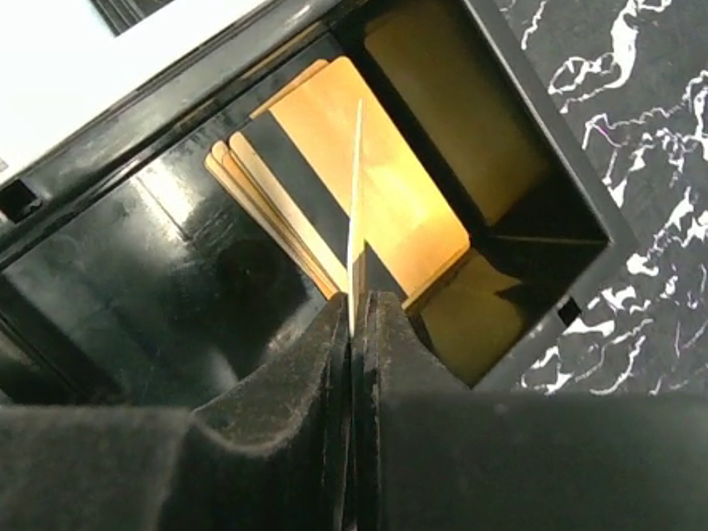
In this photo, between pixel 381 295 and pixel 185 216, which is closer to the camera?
pixel 381 295

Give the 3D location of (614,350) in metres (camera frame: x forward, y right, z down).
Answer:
(0.289, 0.122, 0.040)

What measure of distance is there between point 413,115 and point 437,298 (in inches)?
2.70

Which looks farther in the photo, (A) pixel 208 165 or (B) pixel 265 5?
(A) pixel 208 165

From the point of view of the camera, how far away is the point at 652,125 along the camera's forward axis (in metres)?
0.291

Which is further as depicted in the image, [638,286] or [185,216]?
[638,286]

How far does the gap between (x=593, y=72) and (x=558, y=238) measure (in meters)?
0.114

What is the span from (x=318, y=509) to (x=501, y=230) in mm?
167

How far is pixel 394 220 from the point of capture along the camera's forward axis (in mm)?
233

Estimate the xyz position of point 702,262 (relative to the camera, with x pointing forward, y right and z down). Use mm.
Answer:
(307, 177, -1)

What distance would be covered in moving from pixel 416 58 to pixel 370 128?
0.034 m

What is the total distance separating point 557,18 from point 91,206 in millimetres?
205

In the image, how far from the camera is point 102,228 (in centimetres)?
20.4

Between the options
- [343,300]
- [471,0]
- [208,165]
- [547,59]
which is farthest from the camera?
[547,59]

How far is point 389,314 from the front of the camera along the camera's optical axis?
0.122m

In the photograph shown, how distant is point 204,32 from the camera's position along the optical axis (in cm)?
13.9

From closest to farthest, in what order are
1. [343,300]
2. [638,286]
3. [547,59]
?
[343,300], [547,59], [638,286]

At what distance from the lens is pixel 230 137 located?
212mm

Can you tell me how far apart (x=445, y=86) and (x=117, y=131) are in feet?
0.351

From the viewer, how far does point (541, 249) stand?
8.25 inches

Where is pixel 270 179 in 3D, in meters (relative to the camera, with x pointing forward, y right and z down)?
(0.215, -0.028, -0.030)

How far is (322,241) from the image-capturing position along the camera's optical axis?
224mm

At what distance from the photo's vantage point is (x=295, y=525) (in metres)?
0.063
